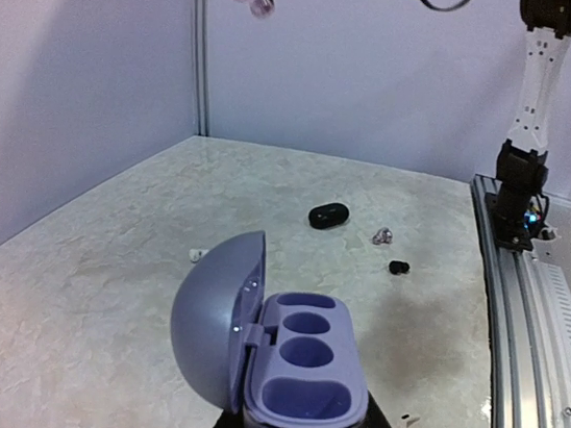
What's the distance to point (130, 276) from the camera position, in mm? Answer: Approximately 415 mm
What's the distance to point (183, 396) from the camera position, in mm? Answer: Approximately 276 mm
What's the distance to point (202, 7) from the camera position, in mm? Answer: Approximately 810 mm
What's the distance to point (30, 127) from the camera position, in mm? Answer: Approximately 493 mm
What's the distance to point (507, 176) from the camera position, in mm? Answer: Approximately 495 mm
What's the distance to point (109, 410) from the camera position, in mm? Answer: Approximately 253 mm
